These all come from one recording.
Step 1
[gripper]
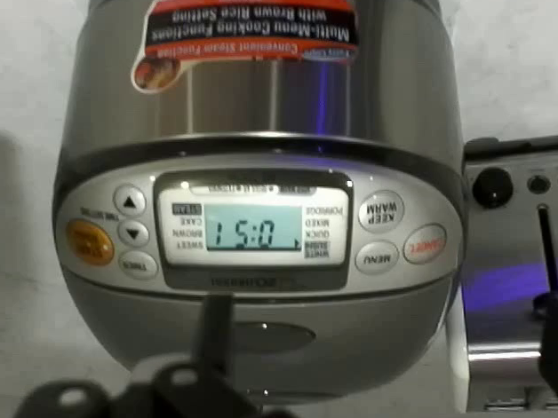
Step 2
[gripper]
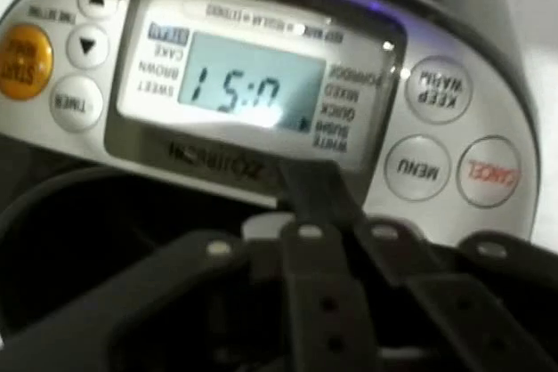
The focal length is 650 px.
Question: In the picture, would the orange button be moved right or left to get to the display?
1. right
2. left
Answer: 1

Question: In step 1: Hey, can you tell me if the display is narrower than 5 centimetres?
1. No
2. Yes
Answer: 2

